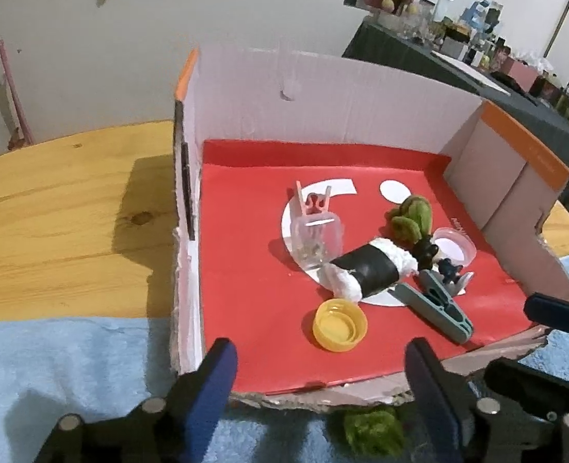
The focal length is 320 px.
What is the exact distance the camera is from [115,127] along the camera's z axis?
1.075 ft

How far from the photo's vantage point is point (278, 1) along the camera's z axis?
923 mm

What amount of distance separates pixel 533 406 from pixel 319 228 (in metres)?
0.160

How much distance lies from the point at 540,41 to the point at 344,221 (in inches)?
75.22

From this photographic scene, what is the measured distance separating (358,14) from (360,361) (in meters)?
1.283

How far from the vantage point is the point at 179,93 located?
0.424 feet

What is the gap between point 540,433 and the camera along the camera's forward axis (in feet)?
0.160

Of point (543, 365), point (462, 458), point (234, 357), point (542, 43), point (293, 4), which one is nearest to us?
point (462, 458)

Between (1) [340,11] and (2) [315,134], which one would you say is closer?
(2) [315,134]

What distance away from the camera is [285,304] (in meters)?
0.191

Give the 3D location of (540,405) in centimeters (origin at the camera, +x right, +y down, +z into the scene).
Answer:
(10.0, 6.7, 7.9)

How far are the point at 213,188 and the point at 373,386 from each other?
19.3 cm

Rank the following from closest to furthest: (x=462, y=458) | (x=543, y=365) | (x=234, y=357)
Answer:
(x=462, y=458) < (x=234, y=357) < (x=543, y=365)

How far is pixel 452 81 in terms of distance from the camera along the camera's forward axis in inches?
26.80

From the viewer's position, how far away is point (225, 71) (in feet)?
0.718

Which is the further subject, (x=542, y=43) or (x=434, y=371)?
(x=542, y=43)

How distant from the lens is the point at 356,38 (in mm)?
1088

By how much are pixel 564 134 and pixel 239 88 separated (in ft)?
3.926

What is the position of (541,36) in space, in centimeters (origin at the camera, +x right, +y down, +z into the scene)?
(135.1, -114.6, 105.7)

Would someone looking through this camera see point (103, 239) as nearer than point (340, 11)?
Yes

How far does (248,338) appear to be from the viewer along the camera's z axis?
0.559 feet

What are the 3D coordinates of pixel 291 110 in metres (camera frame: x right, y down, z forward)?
(0.004, -0.103, 0.255)

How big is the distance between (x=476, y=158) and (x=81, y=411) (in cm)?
38.9
